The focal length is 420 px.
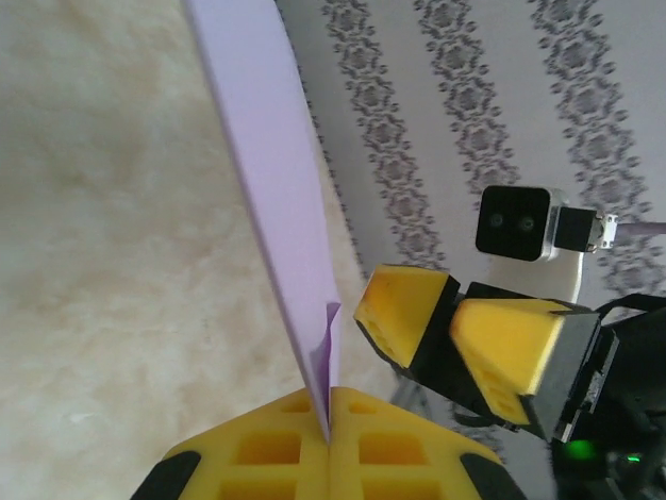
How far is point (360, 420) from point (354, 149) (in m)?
0.637

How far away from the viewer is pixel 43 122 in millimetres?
266

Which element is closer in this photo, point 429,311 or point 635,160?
point 429,311

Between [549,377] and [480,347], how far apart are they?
0.087 ft

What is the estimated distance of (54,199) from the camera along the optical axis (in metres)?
0.261

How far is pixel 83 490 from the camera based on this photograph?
9.21 inches

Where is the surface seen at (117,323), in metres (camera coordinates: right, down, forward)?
(-0.145, 0.050, 0.277)

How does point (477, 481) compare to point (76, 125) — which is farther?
point (76, 125)

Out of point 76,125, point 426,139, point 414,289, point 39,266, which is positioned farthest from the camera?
point 426,139

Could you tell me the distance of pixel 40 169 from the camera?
0.258 m

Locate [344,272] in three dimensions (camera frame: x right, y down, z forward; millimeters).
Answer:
(15, 32, 581)

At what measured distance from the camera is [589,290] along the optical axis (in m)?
0.579

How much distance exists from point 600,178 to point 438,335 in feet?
1.475

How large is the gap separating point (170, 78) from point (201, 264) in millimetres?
175

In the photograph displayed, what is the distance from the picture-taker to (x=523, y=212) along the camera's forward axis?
9.15 inches

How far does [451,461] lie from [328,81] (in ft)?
2.252

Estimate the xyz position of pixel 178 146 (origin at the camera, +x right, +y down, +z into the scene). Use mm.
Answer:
(-136, -91, 366)

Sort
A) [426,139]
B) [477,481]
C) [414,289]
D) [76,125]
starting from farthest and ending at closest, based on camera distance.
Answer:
1. [426,139]
2. [76,125]
3. [414,289]
4. [477,481]

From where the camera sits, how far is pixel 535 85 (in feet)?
1.835

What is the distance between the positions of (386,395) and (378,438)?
0.565 meters

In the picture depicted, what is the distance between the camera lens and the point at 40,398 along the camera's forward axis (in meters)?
0.227

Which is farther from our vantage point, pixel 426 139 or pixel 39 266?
pixel 426 139

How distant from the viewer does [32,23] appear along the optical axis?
277mm
